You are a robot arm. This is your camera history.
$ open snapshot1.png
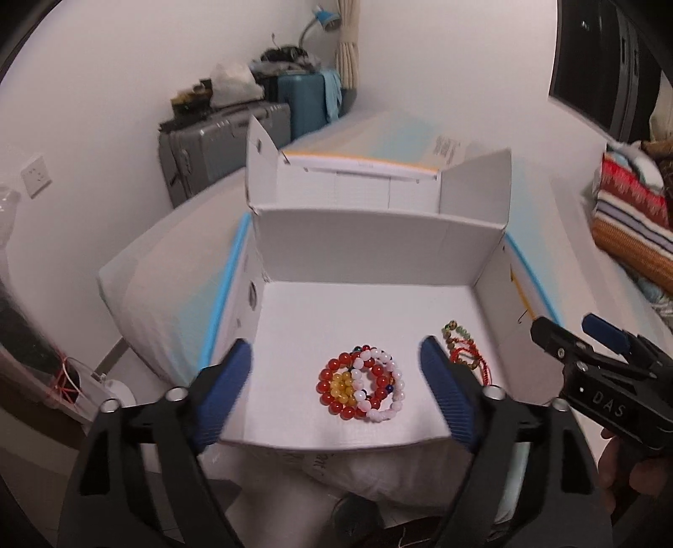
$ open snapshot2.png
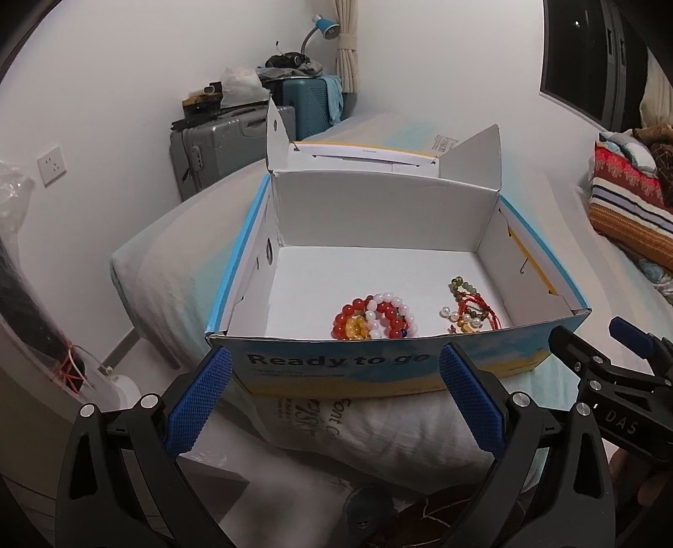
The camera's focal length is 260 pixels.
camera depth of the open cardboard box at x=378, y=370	18.0 cm.
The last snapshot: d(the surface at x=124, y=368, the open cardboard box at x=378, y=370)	106.0 cm.
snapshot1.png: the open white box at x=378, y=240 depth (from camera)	31.0 cm.
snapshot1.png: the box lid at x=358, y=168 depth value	47.9 cm.
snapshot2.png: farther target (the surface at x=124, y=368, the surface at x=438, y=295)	The surface at x=124, y=368.
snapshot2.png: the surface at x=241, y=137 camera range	69.6 cm.
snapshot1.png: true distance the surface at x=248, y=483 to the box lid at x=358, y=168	88.6 cm.
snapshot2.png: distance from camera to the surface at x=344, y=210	33.9 cm.
